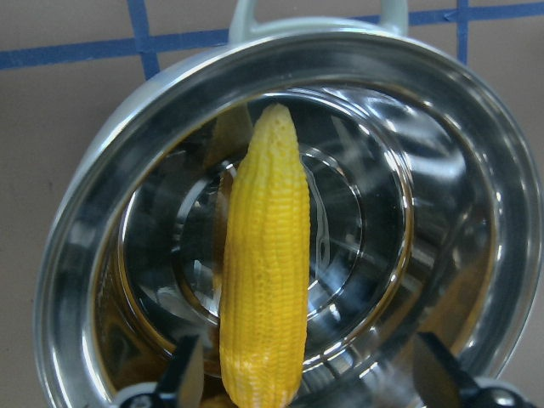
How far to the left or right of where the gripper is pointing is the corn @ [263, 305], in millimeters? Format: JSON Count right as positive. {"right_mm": -18}
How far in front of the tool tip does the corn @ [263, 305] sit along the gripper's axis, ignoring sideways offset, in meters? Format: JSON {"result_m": 0.059}
